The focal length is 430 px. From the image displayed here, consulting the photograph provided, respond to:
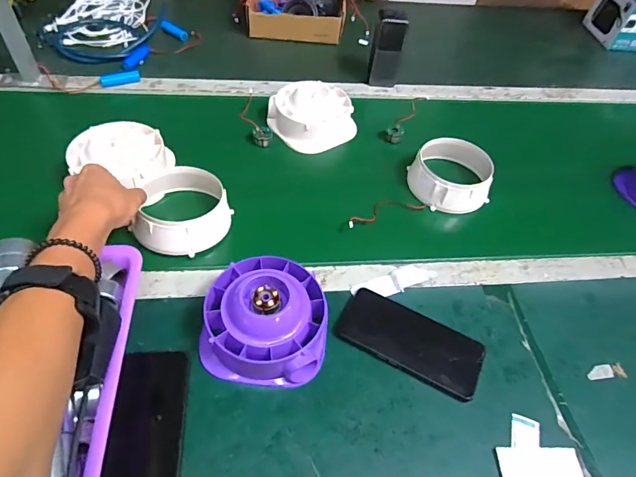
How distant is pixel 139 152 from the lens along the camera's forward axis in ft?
1.970

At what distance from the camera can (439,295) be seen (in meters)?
0.539

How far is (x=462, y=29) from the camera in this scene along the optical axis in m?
1.333

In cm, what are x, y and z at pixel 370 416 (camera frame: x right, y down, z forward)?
(5.3, 18.1, 43.8)

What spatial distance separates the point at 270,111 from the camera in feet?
2.403

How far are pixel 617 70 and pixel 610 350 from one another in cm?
93.9

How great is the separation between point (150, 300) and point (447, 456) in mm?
363

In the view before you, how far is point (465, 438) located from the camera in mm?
429

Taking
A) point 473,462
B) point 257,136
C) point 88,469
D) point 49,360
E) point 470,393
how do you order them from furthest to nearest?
point 257,136
point 470,393
point 473,462
point 88,469
point 49,360

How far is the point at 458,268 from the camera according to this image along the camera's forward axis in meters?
0.573

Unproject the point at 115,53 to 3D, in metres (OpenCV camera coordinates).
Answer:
(-0.391, -0.357, 0.821)

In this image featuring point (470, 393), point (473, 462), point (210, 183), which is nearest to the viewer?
point (473, 462)

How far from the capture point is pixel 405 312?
52.0 cm

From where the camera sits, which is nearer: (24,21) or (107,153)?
(107,153)

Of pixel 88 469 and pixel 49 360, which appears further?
pixel 88 469

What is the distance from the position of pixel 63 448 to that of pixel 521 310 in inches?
19.90

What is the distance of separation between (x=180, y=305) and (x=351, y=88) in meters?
0.551

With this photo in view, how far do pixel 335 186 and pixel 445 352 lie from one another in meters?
0.384

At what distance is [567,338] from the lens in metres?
0.521

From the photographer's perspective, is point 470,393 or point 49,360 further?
point 470,393

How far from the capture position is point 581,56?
109.3 cm

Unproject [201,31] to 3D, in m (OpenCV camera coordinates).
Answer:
(-0.251, -0.446, 0.914)

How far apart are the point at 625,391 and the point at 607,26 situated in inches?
38.90
